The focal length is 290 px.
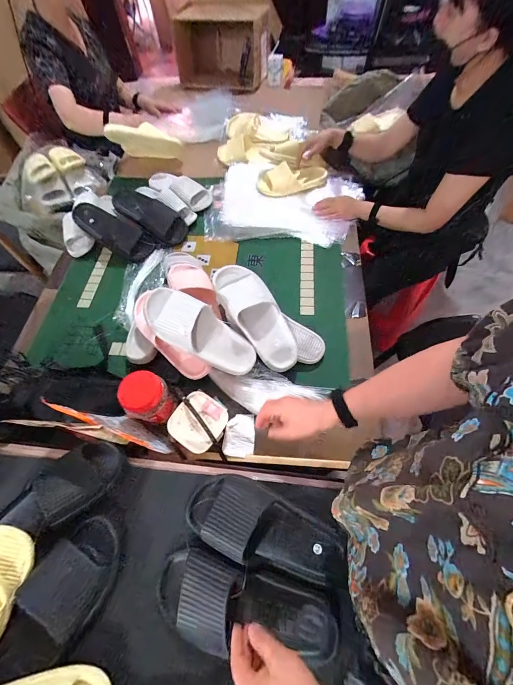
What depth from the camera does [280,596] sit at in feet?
1.412

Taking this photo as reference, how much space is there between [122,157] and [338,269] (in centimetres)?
104.9

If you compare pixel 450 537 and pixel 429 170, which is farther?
pixel 429 170

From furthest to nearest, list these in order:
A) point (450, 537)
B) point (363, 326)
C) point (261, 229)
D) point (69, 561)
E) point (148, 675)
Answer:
point (261, 229), point (363, 326), point (69, 561), point (148, 675), point (450, 537)

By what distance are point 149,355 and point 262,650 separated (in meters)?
0.588

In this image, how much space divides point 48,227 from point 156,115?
72.6 cm

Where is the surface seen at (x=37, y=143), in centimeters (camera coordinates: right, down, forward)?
(-91.9, -83.5, 122.4)

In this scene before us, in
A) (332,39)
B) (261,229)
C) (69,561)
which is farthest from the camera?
(332,39)

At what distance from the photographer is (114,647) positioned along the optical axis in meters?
0.419

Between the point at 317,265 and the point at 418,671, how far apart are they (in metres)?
0.854

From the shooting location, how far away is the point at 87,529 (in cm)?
48.6

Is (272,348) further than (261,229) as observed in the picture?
No

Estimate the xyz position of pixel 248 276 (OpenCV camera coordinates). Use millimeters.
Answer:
(-19, -159, 701)

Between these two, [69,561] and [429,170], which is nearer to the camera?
[69,561]

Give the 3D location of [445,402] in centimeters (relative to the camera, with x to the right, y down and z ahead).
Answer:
(26.4, 8.4, 40.6)

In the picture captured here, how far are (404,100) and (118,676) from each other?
1850 millimetres

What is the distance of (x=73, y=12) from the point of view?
1.083 metres

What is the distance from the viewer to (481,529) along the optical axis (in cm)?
18.9

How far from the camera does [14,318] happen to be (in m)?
1.237

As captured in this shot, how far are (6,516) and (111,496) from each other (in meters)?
0.157

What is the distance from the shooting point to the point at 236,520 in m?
0.464

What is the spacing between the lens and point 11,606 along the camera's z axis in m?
0.418

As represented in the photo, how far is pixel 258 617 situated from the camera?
419 mm
